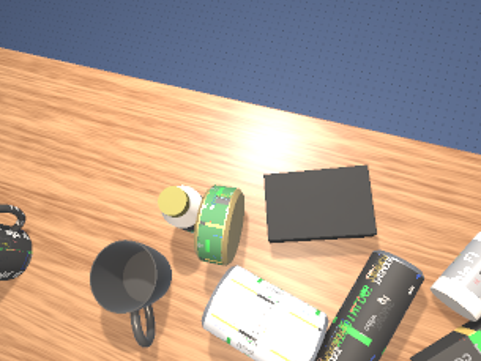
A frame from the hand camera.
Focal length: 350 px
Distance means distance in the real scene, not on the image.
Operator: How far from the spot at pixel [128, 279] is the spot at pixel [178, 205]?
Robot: 5.8 in
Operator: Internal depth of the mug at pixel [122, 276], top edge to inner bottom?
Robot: 2.5 in
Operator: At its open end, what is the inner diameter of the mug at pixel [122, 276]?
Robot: 2.9 in
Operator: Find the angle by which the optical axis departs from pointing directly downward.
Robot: 17 deg
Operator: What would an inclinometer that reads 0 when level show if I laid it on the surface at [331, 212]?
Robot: 0 deg
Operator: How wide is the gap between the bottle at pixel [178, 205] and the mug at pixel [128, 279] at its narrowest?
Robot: 1.4 in
